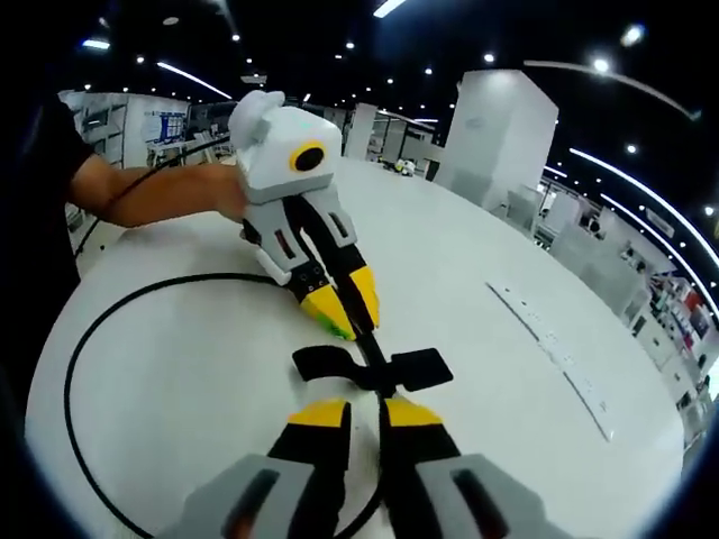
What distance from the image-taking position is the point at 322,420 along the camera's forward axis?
0.09 metres

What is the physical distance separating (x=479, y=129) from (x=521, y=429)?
122.51 inches

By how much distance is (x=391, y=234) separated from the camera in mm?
393

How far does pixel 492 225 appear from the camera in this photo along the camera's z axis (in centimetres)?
73.4

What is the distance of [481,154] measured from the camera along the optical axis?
2200mm

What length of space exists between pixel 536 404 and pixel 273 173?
0.28 metres

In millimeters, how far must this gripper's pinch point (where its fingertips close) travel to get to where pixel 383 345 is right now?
60

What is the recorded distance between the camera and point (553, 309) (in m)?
0.31

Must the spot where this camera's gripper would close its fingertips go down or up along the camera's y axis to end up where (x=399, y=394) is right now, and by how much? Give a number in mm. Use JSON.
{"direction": "down", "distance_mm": 19}

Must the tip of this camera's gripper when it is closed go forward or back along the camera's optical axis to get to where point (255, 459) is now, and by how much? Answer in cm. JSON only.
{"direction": "back", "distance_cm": 7.8}

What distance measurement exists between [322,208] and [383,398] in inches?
5.91

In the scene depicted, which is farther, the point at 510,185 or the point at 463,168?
the point at 463,168

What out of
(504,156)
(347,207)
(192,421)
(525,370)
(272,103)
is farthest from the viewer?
(504,156)

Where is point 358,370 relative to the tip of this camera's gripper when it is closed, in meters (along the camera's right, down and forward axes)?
(-0.013, 0.000, 0.019)

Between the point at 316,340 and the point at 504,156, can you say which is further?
the point at 504,156

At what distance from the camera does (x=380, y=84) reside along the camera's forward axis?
12.966 feet

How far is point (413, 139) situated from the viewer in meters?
5.32

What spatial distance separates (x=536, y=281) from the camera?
398 millimetres

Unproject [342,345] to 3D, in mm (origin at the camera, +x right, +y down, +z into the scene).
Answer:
(-16, 47, 178)

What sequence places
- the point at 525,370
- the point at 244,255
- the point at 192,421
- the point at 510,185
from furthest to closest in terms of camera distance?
the point at 510,185, the point at 244,255, the point at 525,370, the point at 192,421

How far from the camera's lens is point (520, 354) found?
20.7 cm

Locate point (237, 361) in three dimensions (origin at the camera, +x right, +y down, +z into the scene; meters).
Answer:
(-0.086, 0.053, 0.142)

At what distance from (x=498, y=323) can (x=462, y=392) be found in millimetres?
125

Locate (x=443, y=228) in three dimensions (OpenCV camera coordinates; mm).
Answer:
(183, -128, 503)

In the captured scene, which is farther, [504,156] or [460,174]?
[460,174]

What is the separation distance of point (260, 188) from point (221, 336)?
0.11 metres

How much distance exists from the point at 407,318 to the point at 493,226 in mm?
702
